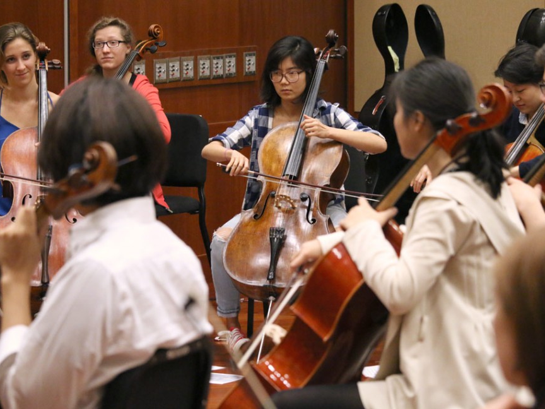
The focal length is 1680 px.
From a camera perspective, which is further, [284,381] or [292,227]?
[292,227]

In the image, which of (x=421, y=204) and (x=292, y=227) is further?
(x=292, y=227)

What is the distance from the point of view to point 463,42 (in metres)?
9.50

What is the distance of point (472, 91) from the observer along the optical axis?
11.1 ft

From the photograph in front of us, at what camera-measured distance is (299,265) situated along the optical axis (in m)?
3.50

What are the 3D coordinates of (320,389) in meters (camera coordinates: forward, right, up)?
(3.29, 0.09, -0.36)

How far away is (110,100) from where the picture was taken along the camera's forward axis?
2.49m

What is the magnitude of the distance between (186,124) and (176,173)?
213mm

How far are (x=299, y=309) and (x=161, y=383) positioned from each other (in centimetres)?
98

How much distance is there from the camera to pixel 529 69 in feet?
18.4

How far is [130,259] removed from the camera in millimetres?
2337

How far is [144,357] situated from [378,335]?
1.23 m

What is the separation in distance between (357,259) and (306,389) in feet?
0.96

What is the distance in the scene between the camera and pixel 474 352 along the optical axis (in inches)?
120

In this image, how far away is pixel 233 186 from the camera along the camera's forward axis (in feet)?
30.0

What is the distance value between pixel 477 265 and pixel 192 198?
433 centimetres

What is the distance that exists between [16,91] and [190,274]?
3989 millimetres

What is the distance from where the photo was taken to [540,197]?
12.6 ft

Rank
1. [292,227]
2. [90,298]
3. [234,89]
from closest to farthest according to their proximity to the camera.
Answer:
[90,298] < [292,227] < [234,89]

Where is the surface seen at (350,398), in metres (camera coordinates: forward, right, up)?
(3.21, 0.15, -0.37)

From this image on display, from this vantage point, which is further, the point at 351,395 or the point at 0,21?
the point at 0,21

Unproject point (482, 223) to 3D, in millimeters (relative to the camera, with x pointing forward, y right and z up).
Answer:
(3106, 389, -36)

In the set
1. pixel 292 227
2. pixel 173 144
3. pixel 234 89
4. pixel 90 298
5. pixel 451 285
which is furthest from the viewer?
pixel 234 89
